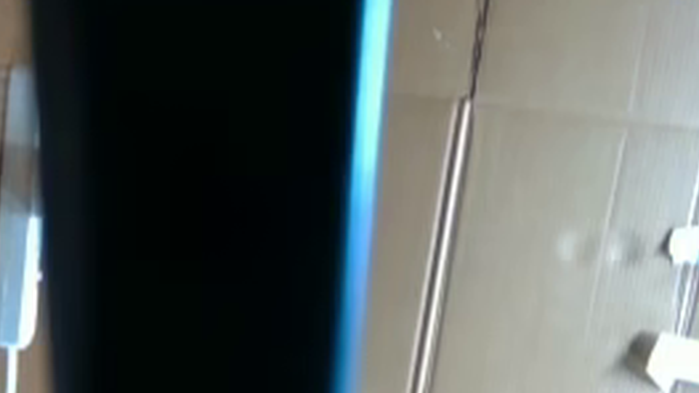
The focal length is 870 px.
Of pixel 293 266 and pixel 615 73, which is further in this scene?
pixel 615 73

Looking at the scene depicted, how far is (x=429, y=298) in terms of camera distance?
105.9 cm

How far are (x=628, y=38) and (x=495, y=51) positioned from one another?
0.501ft

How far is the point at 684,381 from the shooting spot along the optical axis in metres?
1.12

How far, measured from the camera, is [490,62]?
103.6 centimetres

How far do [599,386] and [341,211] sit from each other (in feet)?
3.67

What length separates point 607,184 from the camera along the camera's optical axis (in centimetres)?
107.6

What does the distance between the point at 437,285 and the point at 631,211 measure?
24.2 cm

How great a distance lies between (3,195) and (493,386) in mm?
690

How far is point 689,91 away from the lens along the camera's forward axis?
107.7 centimetres

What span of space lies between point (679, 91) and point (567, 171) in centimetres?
15.5

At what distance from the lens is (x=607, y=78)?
1.06 meters

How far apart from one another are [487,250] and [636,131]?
0.717 ft

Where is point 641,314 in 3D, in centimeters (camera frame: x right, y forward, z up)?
(34.3, 110.1, -14.3)

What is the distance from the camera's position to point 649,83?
1.07 metres

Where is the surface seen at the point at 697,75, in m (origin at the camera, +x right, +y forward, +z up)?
(0.392, 1.077, 0.137)

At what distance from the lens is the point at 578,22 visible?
1.05 metres

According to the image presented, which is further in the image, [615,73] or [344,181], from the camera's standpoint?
[615,73]

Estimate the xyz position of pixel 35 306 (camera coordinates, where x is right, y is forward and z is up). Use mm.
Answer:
(-234, 617, -82)

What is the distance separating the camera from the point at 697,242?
3.610 ft
